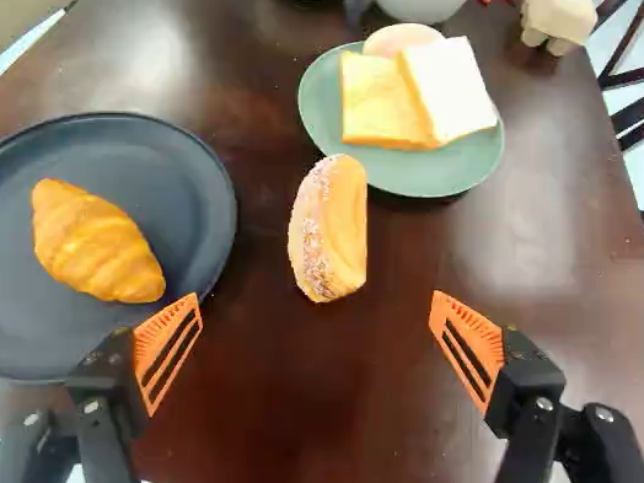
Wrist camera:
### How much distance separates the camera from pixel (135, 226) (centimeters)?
24.0

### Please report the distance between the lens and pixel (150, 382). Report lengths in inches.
4.9

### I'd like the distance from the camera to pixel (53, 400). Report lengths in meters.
0.203

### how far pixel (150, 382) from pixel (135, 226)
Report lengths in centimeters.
15.9

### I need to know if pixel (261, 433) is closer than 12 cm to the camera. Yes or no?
No

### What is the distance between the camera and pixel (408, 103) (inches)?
13.2

